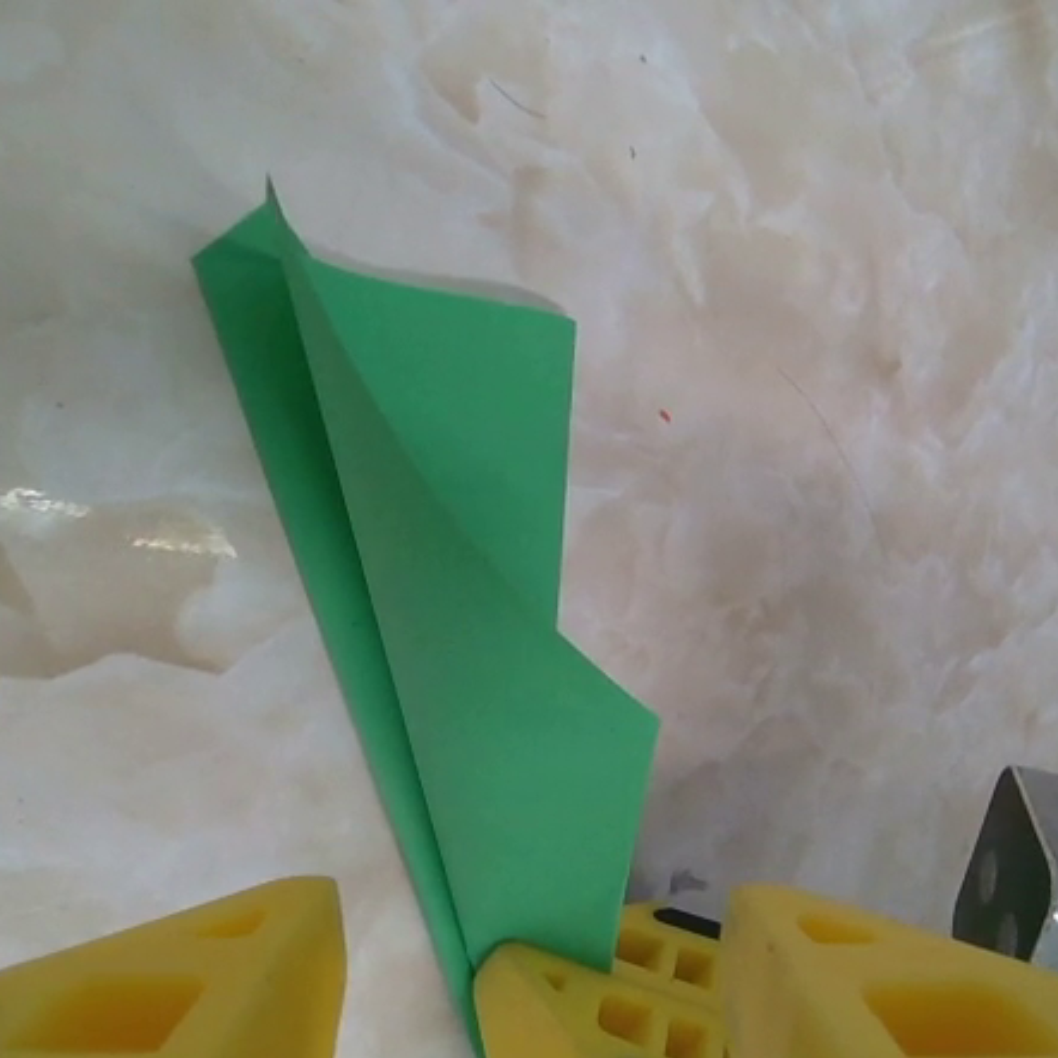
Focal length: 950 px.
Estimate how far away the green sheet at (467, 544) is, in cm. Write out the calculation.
Physical size ≈ 13.1 cm
Edge pixels: (376, 279), (610, 955)
Apparent size = √((610 - 376)² + (955 - 279)²) = 715 px
Distance from the camera = focal length × physical size / apparent size = 950 × 13.1 / 715 = 17.4 cm
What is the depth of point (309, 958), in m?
0.081
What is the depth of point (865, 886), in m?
0.296
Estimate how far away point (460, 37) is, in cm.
17.1
